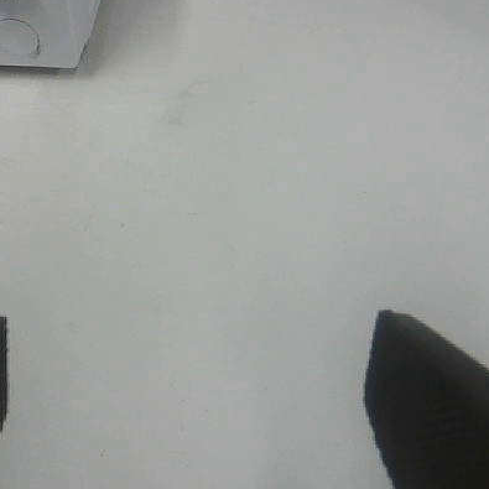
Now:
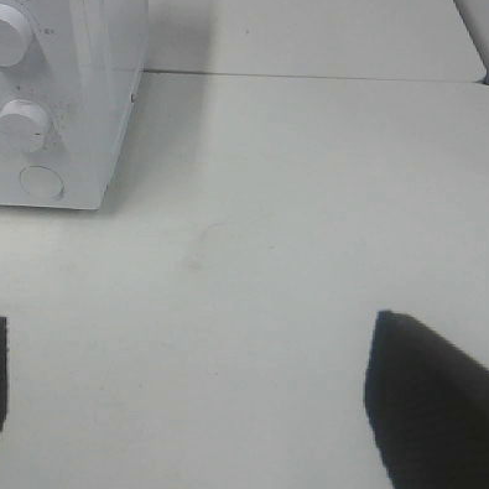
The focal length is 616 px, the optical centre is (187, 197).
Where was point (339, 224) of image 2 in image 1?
[320, 81]
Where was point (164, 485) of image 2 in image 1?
[145, 311]
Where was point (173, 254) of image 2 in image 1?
[153, 111]
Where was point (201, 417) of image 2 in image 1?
[181, 254]
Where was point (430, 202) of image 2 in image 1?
[411, 59]
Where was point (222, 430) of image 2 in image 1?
[201, 264]
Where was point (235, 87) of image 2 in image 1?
out of view
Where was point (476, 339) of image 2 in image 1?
[447, 182]
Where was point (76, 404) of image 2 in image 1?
[59, 244]
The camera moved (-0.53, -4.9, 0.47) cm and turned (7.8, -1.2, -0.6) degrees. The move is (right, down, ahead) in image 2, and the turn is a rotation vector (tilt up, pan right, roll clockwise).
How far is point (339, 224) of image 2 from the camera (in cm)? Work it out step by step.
In image 1: (320, 81)
Lens distortion: small
Without the rotation = (320, 81) rotated by (-7.8, 1.2, 0.6) degrees = (332, 167)
Parallax in y = 167 − 224 = -57 px
Pixels from centre = 167 − 197 = -30 px
Depth = (focal length × move down − pixels from centre × move ahead) / parallax = (616 × (-4.9) − (-30) × 0.47) / (-57) = (-3018.4 − (-14.1)) / (-57) = -3004.3 / (-57) = 52.7 cm
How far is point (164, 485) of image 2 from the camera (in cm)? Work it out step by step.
In image 1: (145, 311)
Lens distortion: small
Without the rotation = (145, 311) rotated by (-7.8, 1.2, 0.6) degrees = (155, 400)
Parallax in y = 400 − 485 = -85 px
Pixels from centre = 400 − 197 = 203 px
Depth = (focal length × move down − pixels from centre × move ahead) / parallax = (616 × (-4.9) − 203 × 0.47) / (-85) = (-3018.4 − 95.41) / (-85) = -3113.81 / (-85) = 36.6 cm
